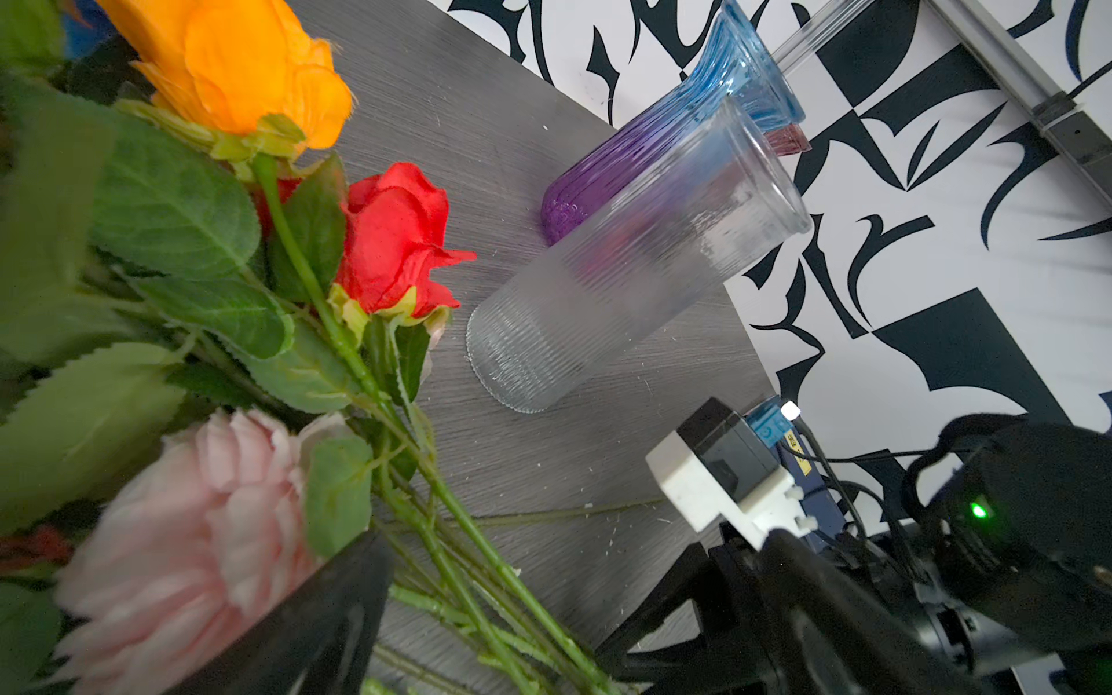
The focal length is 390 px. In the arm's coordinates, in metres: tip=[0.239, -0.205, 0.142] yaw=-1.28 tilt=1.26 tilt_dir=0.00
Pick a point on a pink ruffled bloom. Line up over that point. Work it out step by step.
Pink ruffled bloom: at (194, 553)
Spot straight below the gripper: (367, 610)
Gap right in the picture ≈ -0.068 m
Gap up in the picture ≈ 0.000 m
Picture right, in the arm's axes = (cos(yaw), sin(yaw)) = (cos(-1.28), sin(-1.28)) = (0.287, -0.958)
Picture up, in the arm's axes = (-sin(yaw), cos(yaw)) = (0.958, 0.287)
Move = gap right * picture right + gap up * picture up = -0.068 * (0.287, -0.958) + 0.000 * (0.958, 0.287) = (-0.020, 0.065) m
New position = tip + move = (0.239, -0.205) + (-0.020, 0.065) = (0.219, -0.140) m
Length of the move = sqrt((-0.020)^2 + 0.065^2) = 0.068 m
Lined up already (within 0.02 m)? 0.068 >= 0.02, so no
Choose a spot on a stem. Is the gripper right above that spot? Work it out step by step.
Stem: at (395, 659)
Spot straight below the gripper: (367, 610)
Gap right in the picture ≈ 0.017 m
Gap up in the picture ≈ -0.017 m
Picture right, in the arm's axes = (cos(yaw), sin(yaw)) = (cos(-1.28), sin(-1.28)) = (0.287, -0.958)
Picture up, in the arm's axes = (-sin(yaw), cos(yaw)) = (0.958, 0.287)
Move = gap right * picture right + gap up * picture up = 0.017 * (0.287, -0.958) + (-0.017) * (0.958, 0.287) = (-0.011, -0.021) m
New position = tip + move = (0.239, -0.205) + (-0.011, -0.021) = (0.228, -0.226) m
Length of the move = sqrt((-0.011)^2 + (-0.021)^2) = 0.024 m
Lined up (within 0.02 m)? 0.024 >= 0.02, so no
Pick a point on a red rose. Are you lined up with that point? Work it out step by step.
Red rose: at (395, 206)
Spot straight below the gripper: (367, 610)
Gap right in the picture ≈ -0.061 m (measured in the arm's xy plane; from this camera angle, the point appears right of the landing spot)
Gap up in the picture ≈ 0.099 m
Picture right, in the arm's axes = (cos(yaw), sin(yaw)) = (cos(-1.28), sin(-1.28)) = (0.287, -0.958)
Picture up, in the arm's axes = (-sin(yaw), cos(yaw)) = (0.958, 0.287)
Move = gap right * picture right + gap up * picture up = -0.061 * (0.287, -0.958) + 0.099 * (0.958, 0.287) = (0.077, 0.087) m
New position = tip + move = (0.239, -0.205) + (0.077, 0.087) = (0.316, -0.118) m
Length of the move = sqrt(0.077^2 + 0.087^2) = 0.116 m
Lined up (within 0.02 m)? 0.116 >= 0.02, so no
